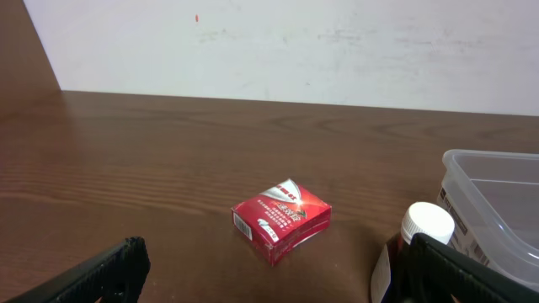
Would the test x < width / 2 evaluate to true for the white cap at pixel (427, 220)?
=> no
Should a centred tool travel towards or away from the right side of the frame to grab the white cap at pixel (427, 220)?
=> towards
